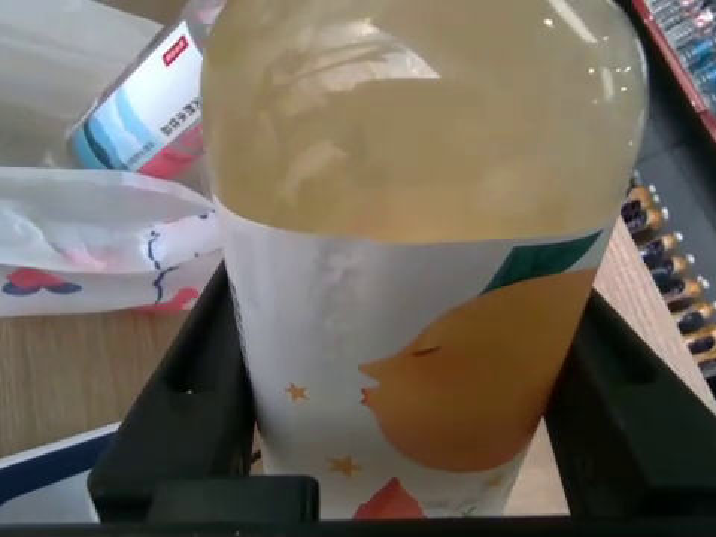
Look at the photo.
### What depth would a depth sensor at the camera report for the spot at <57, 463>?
~0.216 meters.

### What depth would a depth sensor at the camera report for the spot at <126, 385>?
~0.260 meters.

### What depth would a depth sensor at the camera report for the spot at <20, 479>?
~0.204 meters.

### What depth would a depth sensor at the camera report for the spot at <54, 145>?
~0.285 meters.

